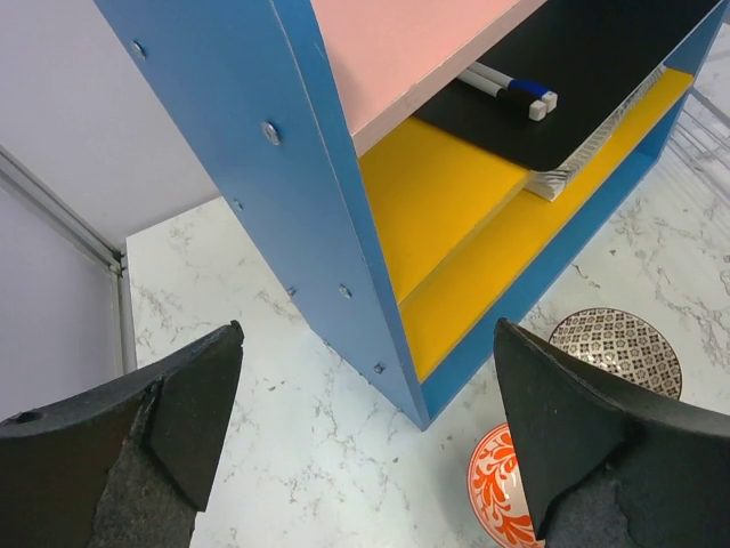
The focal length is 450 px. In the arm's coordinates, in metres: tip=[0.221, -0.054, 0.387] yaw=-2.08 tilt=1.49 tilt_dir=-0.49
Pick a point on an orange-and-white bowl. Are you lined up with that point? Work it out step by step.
Orange-and-white bowl: pixel (497, 501)
Spot straight below the gripper: (442, 500)
Error right in the picture ≈ 0.052 m
Error up in the picture ≈ -0.007 m
Picture right, in the arm's axes = (cos(yaw), sin(yaw)) = (cos(-2.08), sin(-2.08)) = (-0.487, -0.873)
Picture up, in the arm's axes = (-sin(yaw), cos(yaw)) = (0.873, -0.487)
Move = error right · picture right + error up · picture up = 0.052 · (-0.487, -0.873) + (-0.007) · (0.873, -0.487) = (-0.031, -0.042) m
Goal = tip + move = (0.221, -0.054) + (-0.031, -0.042) = (0.190, -0.096) m
Distance to move = √((-0.031)² + (-0.042)²) = 0.052 m
Lined up (within 0.02 m)? 0.052 ≥ 0.02, so no
